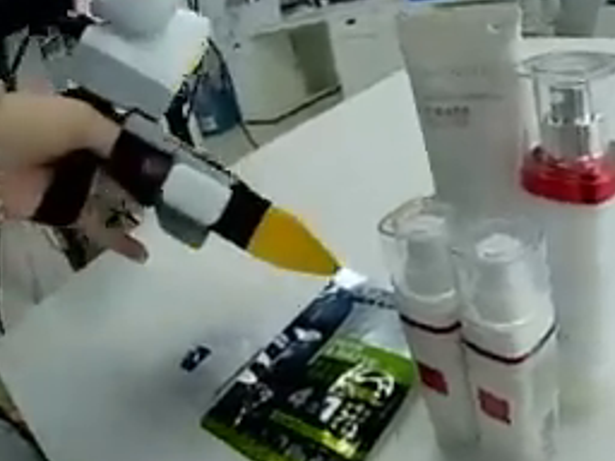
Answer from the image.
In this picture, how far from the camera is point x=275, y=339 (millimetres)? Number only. 345
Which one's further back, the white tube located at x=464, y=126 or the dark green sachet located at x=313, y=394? dark green sachet
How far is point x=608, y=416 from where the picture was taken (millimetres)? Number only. 203
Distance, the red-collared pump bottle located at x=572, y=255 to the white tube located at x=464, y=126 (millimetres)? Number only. 73
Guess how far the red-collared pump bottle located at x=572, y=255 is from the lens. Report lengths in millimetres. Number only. 171
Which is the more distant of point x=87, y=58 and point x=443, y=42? point x=87, y=58
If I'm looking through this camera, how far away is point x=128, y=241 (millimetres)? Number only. 321
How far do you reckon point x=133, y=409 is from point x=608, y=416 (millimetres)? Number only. 308
